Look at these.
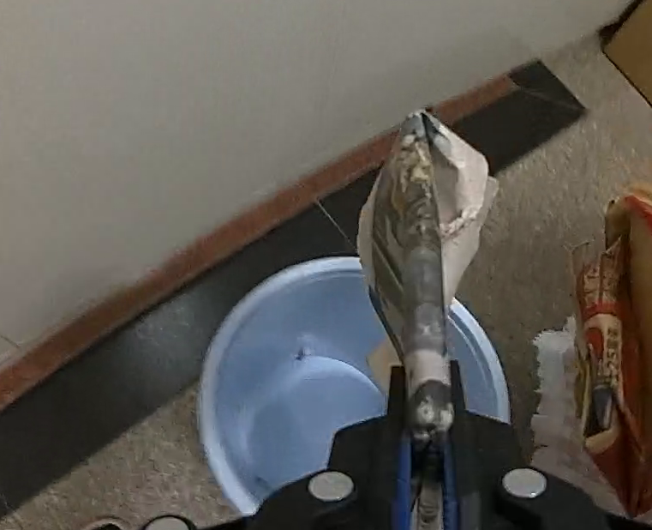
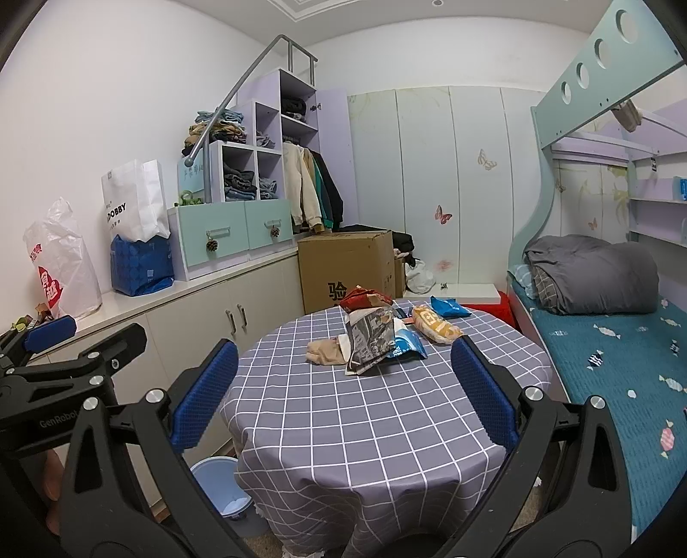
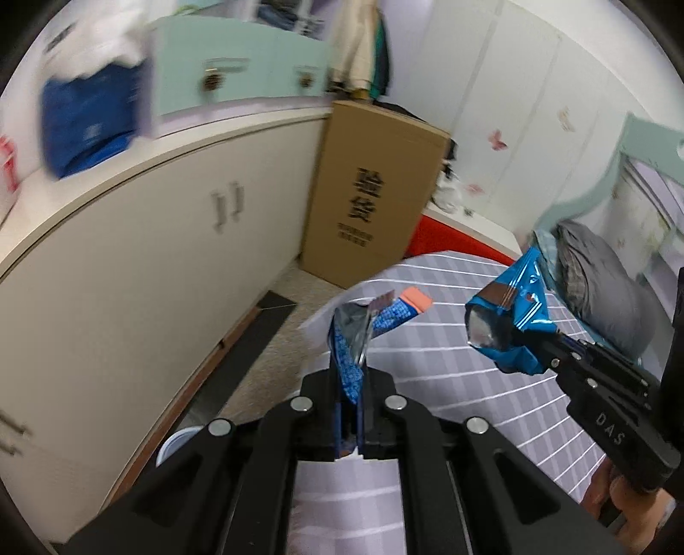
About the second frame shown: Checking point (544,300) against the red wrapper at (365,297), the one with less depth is the red wrapper at (365,297).
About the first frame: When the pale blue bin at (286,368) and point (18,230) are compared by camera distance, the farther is the pale blue bin at (286,368).
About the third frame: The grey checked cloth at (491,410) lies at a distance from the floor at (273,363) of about 85.4 cm.
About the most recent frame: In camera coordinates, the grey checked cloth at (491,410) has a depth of 22.3 cm.
